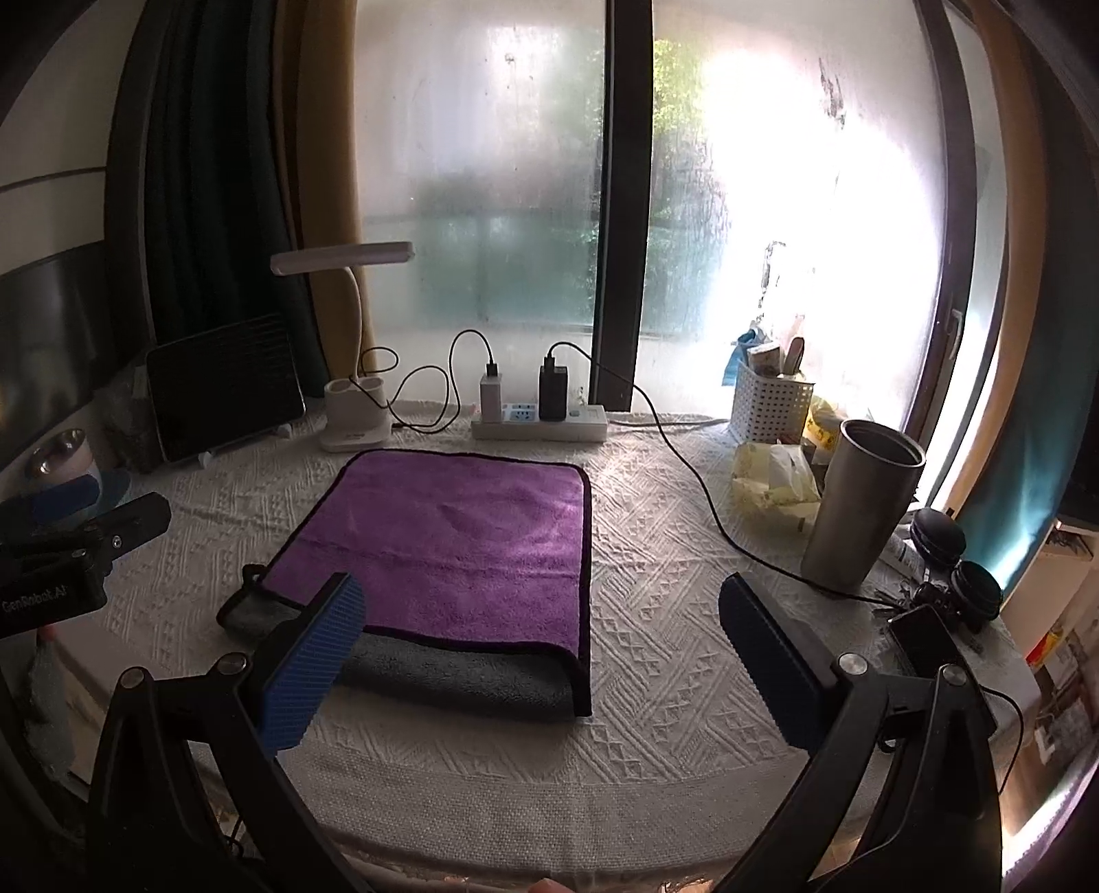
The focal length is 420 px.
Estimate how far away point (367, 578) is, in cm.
33.3
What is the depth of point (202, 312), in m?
0.547
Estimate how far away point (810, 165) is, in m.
0.495
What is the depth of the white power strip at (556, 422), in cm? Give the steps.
Actual span: about 18.5 cm
Endpoints: (472, 421), (606, 424)
Apparent span = sqrt((606 - 472)^2 + (424 - 421)^2) = 134 px
Distance = focal length * actual span / apparent span = 420 * 18.5 / 134 = 58.0 cm
